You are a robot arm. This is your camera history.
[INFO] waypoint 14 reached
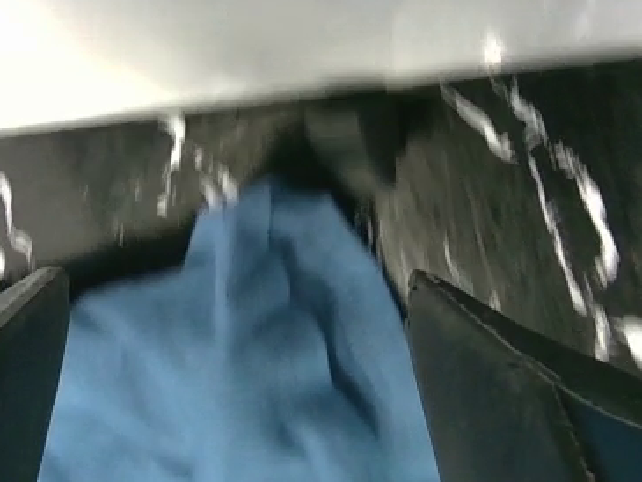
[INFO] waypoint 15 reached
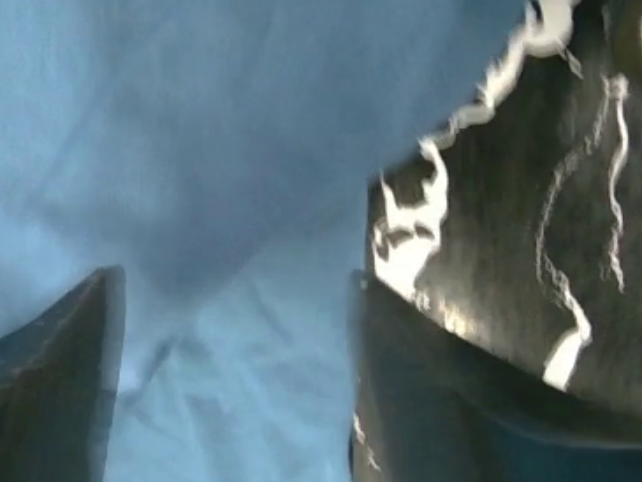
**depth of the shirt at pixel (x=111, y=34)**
approximately 16.9 cm

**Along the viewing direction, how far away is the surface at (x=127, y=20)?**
approximately 16.8 cm

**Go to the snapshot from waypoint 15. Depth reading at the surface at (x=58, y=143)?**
approximately 18.3 cm

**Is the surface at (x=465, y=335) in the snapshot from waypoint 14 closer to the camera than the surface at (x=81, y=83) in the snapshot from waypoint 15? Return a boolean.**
true

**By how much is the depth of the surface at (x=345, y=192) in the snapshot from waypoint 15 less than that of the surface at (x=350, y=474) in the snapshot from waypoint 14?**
5.1 cm

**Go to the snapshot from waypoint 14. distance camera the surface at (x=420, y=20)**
approximately 13.4 cm

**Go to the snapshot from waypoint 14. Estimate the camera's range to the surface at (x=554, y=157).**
approximately 18.0 cm

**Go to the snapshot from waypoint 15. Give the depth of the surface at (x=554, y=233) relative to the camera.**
approximately 17.3 cm

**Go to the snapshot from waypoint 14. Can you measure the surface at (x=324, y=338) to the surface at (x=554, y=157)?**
approximately 8.4 cm

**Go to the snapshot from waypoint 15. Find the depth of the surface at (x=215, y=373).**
approximately 20.0 cm

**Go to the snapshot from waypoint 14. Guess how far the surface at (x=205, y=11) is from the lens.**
approximately 13.7 cm

